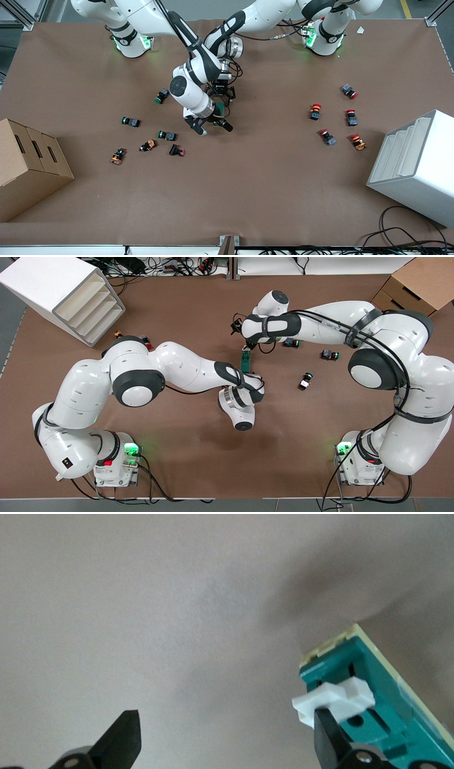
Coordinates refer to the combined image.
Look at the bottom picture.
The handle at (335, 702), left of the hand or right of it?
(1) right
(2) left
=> (1) right
